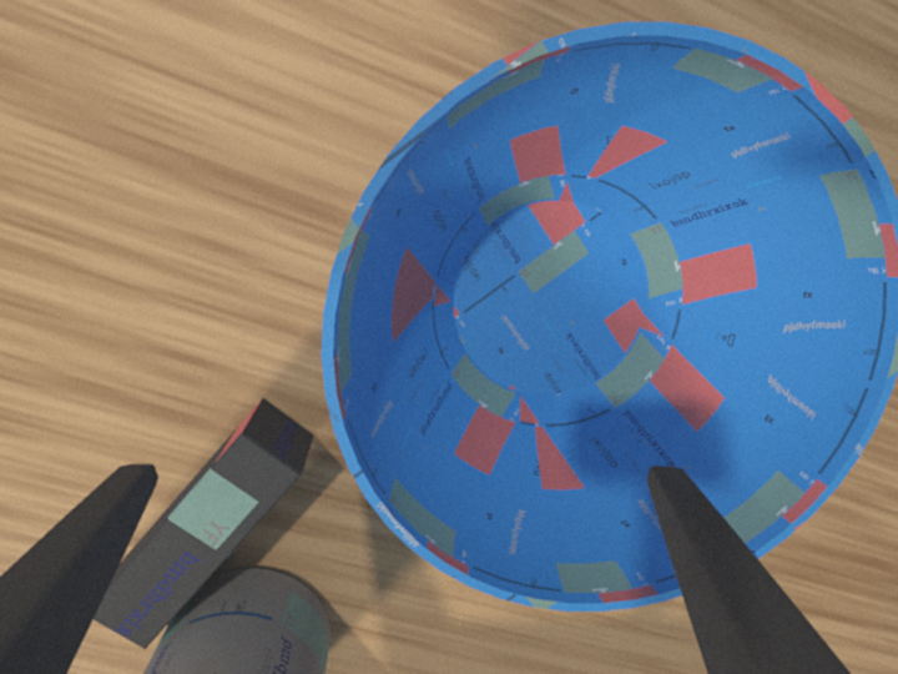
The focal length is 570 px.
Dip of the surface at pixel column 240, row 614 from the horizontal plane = 90 deg
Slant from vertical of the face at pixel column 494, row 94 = 16 deg
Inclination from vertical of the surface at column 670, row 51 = 10 deg
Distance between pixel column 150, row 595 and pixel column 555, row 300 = 8.0 inches
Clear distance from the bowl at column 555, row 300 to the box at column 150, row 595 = 1.8 inches
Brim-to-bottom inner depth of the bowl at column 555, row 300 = 3.2 inches
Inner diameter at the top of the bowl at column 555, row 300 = 6.6 inches
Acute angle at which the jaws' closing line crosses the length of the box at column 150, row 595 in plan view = 48 deg
